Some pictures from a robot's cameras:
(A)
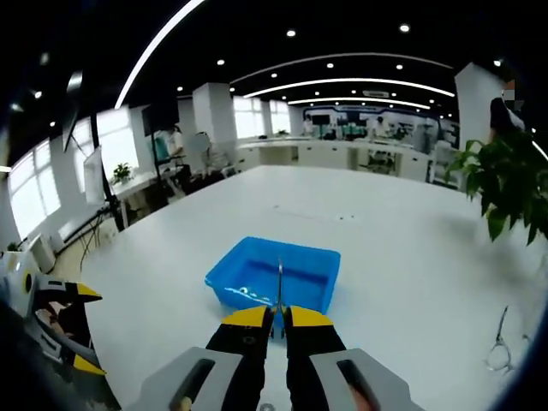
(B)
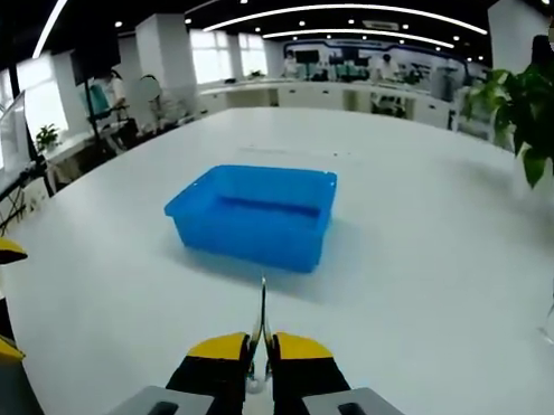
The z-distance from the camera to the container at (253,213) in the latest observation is 301 millimetres.
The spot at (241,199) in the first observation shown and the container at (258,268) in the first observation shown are 377 millimetres apart.
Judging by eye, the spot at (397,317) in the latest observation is 165 millimetres from the camera.
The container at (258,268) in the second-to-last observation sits 313 millimetres from the camera.
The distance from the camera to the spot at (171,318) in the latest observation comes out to 175 millimetres.
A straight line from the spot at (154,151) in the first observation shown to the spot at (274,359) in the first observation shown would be 1895 millimetres long.
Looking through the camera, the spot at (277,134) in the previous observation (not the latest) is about 5443 millimetres away.
